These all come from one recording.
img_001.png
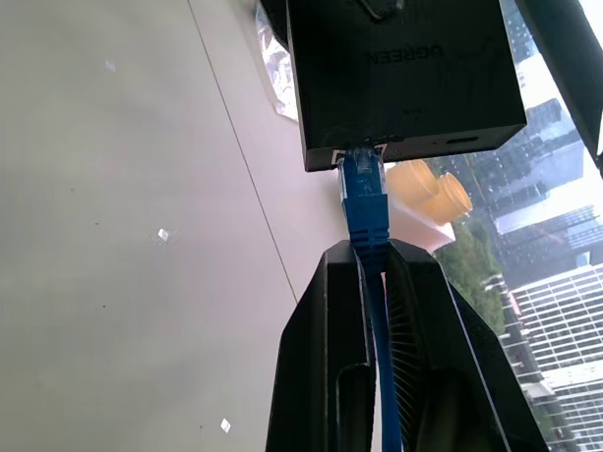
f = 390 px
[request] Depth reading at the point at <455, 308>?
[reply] The camera is 6.7 centimetres from the point at <455, 308>.
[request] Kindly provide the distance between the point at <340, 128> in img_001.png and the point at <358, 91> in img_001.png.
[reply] That's roughly 1.0 centimetres.
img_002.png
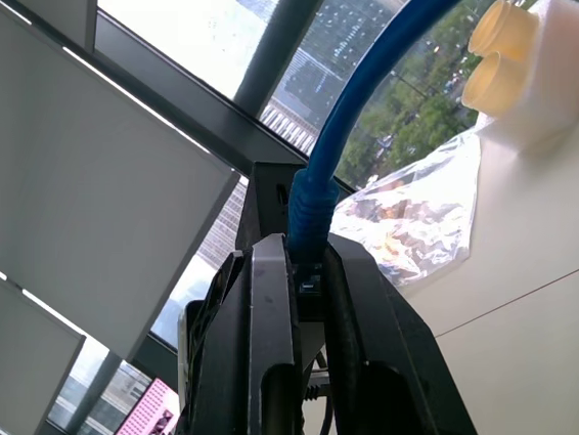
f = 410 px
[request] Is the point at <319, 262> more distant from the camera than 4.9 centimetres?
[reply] Yes.
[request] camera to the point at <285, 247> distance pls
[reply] Roughly 9.0 centimetres from the viewpoint.
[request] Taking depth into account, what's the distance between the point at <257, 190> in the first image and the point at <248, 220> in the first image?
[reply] The distance is about 4.9 centimetres.
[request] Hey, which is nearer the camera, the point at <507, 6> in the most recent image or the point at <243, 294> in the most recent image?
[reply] The closer one is the point at <243, 294> in the most recent image.
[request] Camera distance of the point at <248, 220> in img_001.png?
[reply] The depth is 31.6 centimetres.
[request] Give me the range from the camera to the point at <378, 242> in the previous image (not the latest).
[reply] That's 9.0 centimetres.
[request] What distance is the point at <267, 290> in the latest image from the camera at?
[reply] About 7.1 centimetres.
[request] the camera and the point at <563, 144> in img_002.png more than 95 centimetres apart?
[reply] No.
